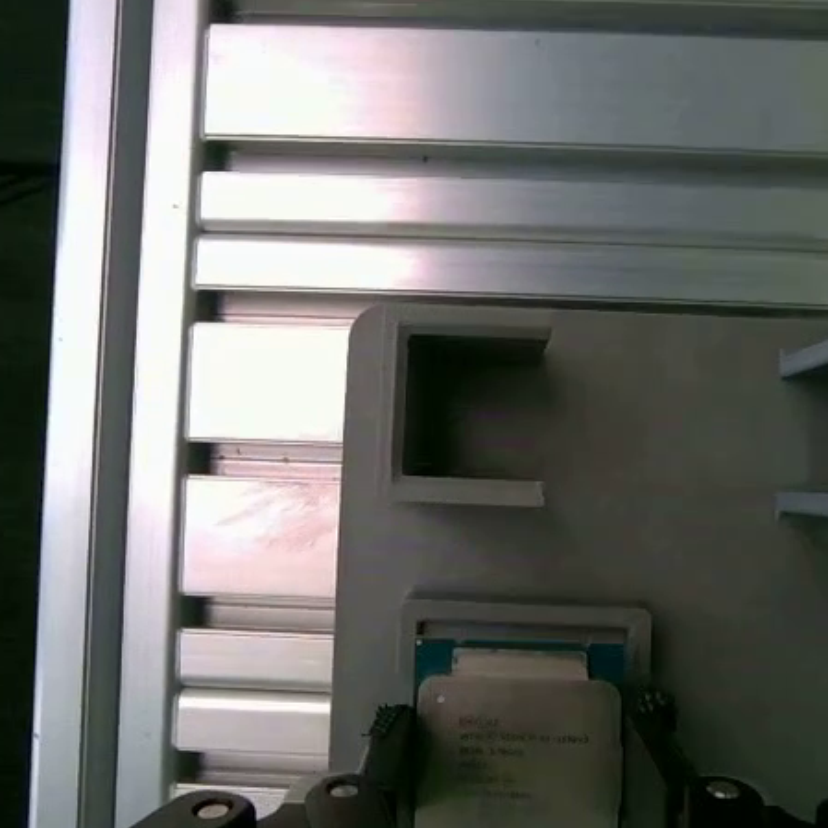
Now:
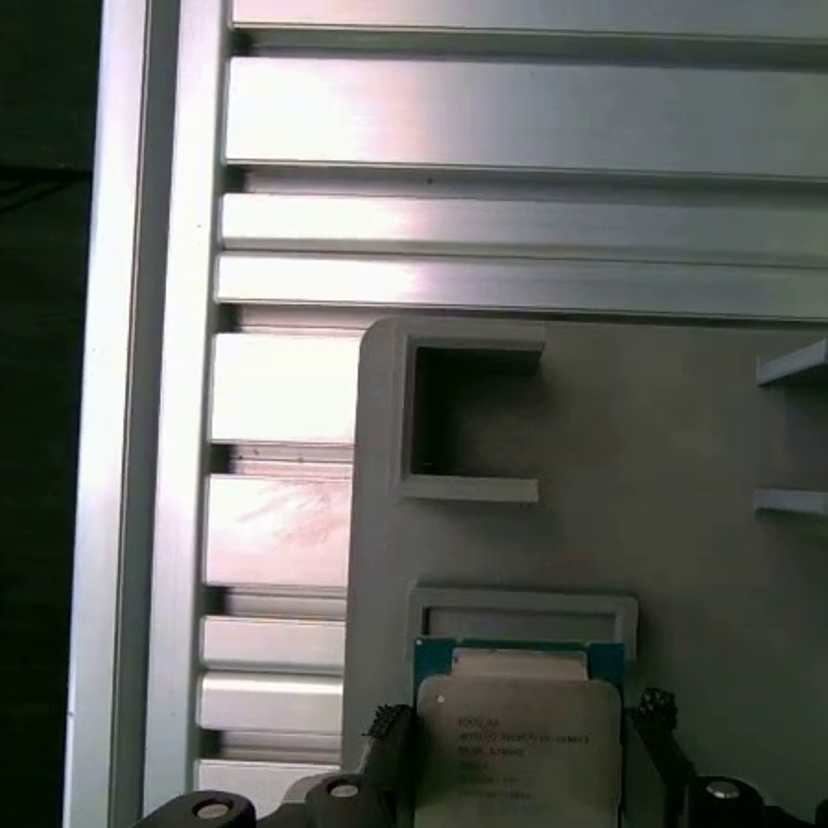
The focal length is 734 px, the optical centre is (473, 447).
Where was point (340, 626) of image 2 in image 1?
[327, 639]
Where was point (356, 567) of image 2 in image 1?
[345, 575]
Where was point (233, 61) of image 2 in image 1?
[212, 28]
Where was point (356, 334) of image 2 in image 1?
[345, 324]
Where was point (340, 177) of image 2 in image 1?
[328, 155]
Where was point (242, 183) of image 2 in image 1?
[223, 161]
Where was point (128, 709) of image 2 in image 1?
[98, 728]
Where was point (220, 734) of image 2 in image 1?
[197, 756]
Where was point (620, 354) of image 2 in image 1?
[631, 345]
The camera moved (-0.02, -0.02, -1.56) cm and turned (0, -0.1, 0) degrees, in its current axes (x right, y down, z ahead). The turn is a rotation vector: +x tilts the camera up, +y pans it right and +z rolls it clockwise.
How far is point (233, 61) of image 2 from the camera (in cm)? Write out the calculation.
In image 1: (212, 28)
Lens distortion: small
With the camera's turn undone = (212, 28) rotated by (0, 0.1, 0) degrees = (213, 28)
Disparity in y = 28 - 61 = -33 px
Pixels from centre = 28 - 447 = -419 px
Depth = (focal length * move down - pixels from centre * move ahead) / disparity = (734 * (-0.02) - (-419) * (-1.56)) / (-33) = (-14.68 - 653.64) / (-33) = -668.32 / (-33) = 20.3 cm
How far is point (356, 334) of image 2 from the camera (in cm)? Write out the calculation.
In image 1: (345, 324)
Lens distortion: small
With the camera's turn undone = (345, 324) rotated by (0, 0.1, 0) degrees = (346, 324)
Disparity in x = 346 - 356 = -10 px
Pixels from centre = 346 - 473 = -127 px
Depth = (focal length * move right - pixels from centre * move ahead) / disparity = (734 * (-0.02) - (-127) * (-1.56)) / (-10) = (-14.68 - 198.12) / (-10) = -212.8 / (-10) = 21.3 cm
